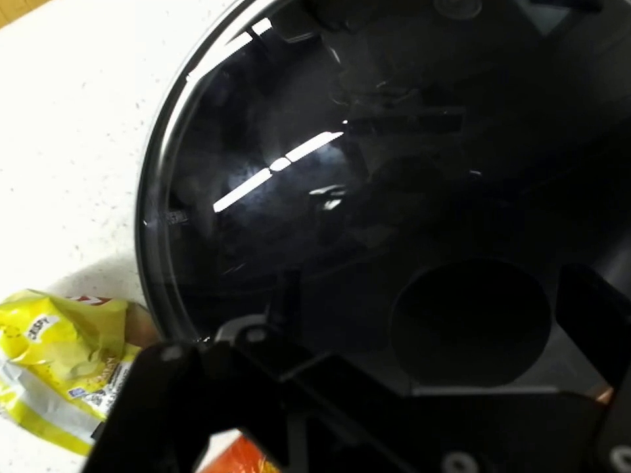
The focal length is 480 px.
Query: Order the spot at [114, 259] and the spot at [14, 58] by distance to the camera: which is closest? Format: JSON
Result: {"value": "spot at [14, 58]"}
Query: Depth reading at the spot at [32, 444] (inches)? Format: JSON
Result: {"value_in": 14.0}
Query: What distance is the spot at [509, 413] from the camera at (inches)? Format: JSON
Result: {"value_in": 3.5}
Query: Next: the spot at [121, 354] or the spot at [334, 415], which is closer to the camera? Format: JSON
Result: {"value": "spot at [334, 415]"}
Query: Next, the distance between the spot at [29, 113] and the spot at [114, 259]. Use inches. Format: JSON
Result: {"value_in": 3.6}
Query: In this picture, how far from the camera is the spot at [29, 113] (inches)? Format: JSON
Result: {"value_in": 10.6}
